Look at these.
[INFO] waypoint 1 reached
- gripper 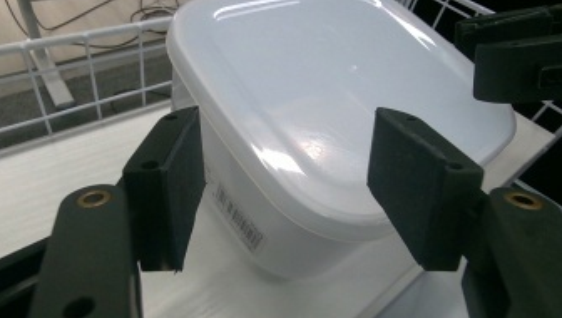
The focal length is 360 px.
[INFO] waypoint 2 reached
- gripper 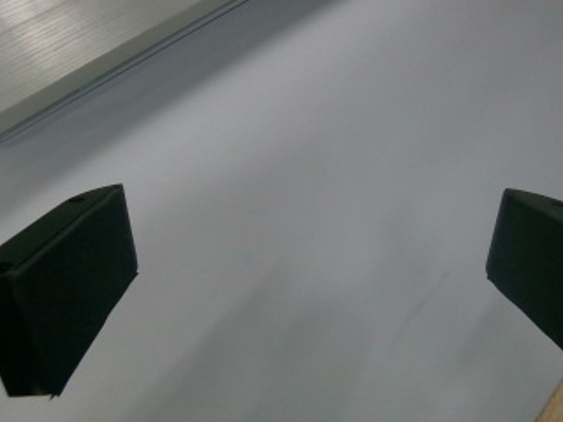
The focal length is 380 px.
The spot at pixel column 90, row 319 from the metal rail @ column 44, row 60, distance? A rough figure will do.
18 centimetres
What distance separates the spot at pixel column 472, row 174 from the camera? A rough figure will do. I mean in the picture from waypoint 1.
7 centimetres
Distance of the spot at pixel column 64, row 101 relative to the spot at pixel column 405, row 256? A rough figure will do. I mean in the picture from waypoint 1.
152 centimetres
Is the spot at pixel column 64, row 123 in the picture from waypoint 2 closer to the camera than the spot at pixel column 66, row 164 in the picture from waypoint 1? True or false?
false
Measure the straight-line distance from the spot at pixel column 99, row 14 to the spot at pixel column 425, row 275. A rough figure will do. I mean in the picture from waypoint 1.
201 centimetres
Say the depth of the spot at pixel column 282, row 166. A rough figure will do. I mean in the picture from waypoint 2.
17 centimetres
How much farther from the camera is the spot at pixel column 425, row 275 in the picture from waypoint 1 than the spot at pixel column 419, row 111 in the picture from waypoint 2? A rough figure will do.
22 centimetres
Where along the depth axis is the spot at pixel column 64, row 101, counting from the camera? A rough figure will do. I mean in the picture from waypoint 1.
136 centimetres
